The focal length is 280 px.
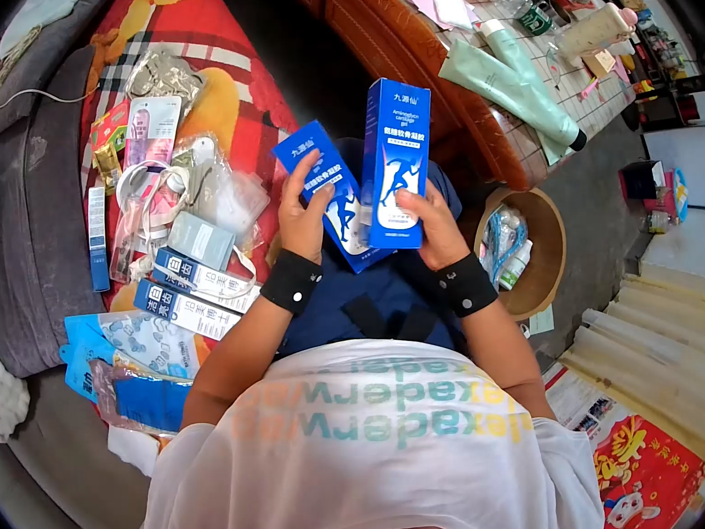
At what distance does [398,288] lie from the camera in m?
0.368

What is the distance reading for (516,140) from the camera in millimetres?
357

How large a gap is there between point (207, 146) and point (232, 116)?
2.49 inches

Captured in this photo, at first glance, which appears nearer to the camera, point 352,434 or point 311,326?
point 352,434

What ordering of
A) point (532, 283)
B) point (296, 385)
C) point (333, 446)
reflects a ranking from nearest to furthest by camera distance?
point (333, 446) → point (296, 385) → point (532, 283)

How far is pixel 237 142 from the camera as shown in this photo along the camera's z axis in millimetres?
384

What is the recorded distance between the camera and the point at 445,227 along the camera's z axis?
286mm

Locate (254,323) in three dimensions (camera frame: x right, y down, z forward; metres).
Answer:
(-0.105, 0.063, 0.283)

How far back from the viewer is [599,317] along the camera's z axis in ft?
3.250

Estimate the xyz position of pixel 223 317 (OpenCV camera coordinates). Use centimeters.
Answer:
(-19.5, 8.0, 38.6)

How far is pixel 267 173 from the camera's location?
0.400m

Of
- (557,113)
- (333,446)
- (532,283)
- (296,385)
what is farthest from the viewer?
(532,283)

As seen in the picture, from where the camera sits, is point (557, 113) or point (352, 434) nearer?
point (352, 434)

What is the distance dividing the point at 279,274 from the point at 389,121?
20.1 cm

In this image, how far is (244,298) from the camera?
38.8 cm

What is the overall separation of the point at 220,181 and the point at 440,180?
1.100 feet

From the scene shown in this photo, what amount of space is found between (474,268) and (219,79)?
0.485 m

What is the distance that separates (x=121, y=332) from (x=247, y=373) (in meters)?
0.284

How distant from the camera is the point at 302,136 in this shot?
0.947 ft

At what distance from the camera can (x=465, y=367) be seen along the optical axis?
210 millimetres

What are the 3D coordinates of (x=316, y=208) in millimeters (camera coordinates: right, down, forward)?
(-38, -60, 293)

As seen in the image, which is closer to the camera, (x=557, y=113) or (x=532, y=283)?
(x=557, y=113)

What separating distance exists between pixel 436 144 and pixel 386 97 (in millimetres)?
340
